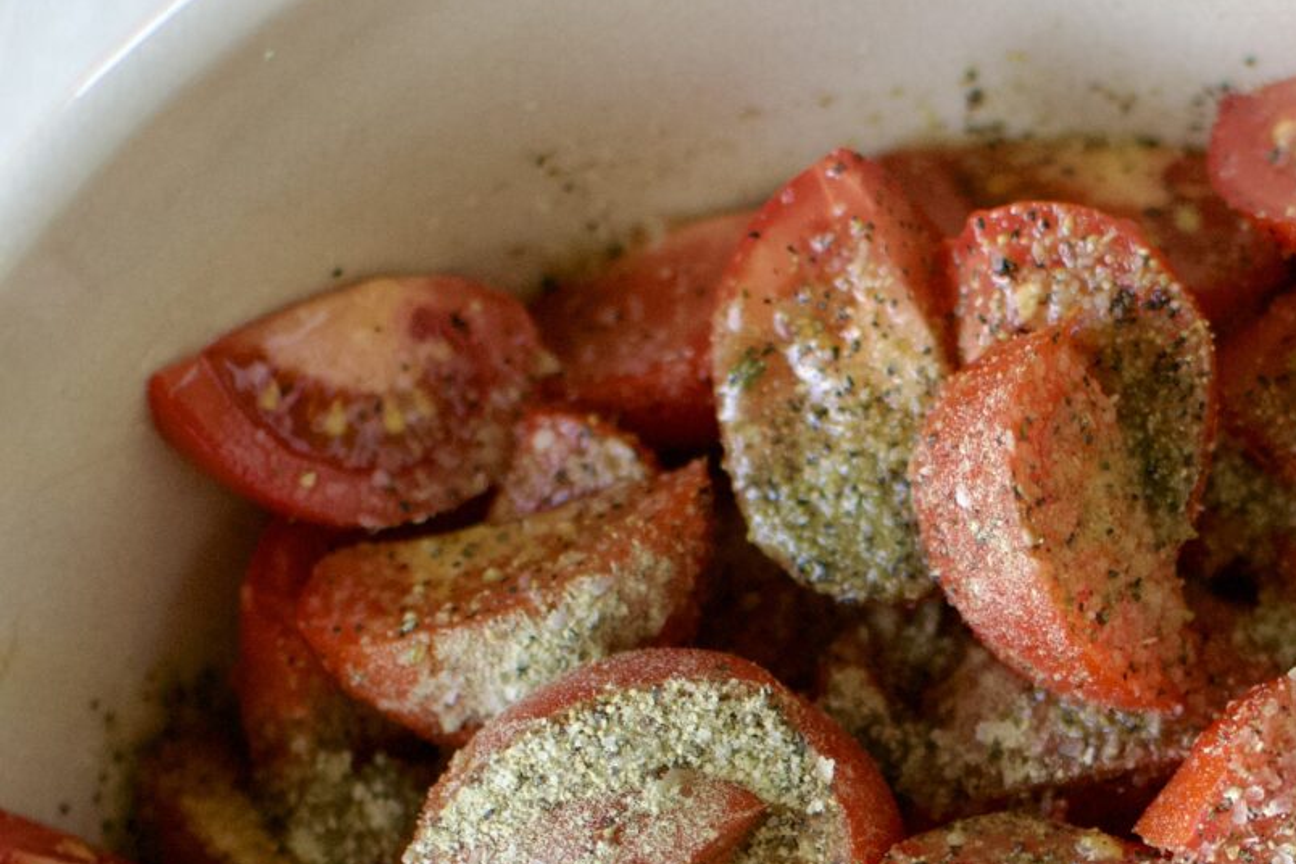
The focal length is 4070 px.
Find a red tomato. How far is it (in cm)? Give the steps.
Pixel: (832, 376)
Edge pixels: (829, 590), (832, 155)
Apparent size = sqrt((832 - 829)^2 + (590 - 155)^2) = 435 px
Actual size: about 4.3 cm
Depth = focal length * actual size / apparent size = 4070 * 4.3 / 435 = 40.2 cm
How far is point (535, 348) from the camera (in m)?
0.411
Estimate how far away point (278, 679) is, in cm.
40.4
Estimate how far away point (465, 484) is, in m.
0.408
